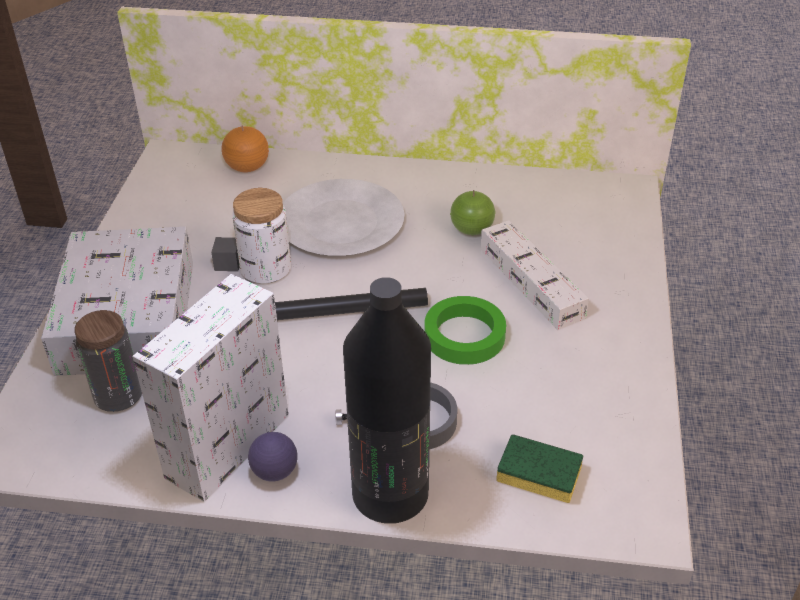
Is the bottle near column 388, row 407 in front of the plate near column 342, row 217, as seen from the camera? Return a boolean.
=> True
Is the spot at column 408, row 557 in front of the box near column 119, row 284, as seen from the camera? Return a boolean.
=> False
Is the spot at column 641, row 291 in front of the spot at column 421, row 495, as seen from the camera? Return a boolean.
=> False
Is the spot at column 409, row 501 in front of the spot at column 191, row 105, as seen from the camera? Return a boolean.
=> True
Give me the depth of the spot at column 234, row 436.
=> 1.15 meters.
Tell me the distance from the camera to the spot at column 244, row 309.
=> 1.09 meters.
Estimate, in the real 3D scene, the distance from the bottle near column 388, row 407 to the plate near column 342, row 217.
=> 0.60 meters.
